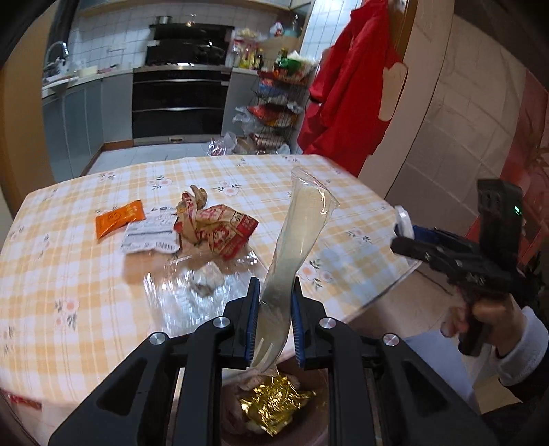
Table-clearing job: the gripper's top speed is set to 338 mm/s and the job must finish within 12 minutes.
Q1. What's farther from the viewpoint: the crumpled red-printed paper bag at (213, 223) or the spot at (291, 76)?
A1. the spot at (291, 76)

Q2. Find the depth of the white label packet at (150, 236). (in metres)
A2. 0.311 m

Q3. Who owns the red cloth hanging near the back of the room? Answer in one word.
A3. Unknown

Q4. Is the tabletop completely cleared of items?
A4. No, items remain on it.

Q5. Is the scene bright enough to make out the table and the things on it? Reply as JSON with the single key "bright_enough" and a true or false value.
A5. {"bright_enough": true}

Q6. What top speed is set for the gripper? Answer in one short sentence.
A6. The gripper's top speed is set to 338 mm/s.

